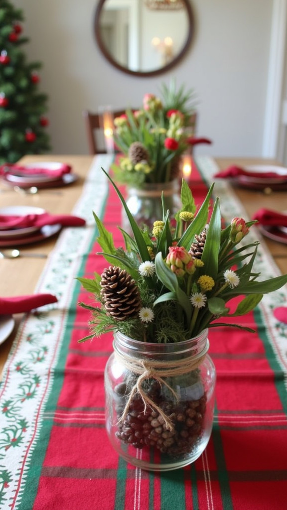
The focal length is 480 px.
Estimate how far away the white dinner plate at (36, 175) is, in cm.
168.8
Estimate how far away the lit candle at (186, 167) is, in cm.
141.3
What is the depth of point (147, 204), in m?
1.189
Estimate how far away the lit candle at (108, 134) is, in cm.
219.1
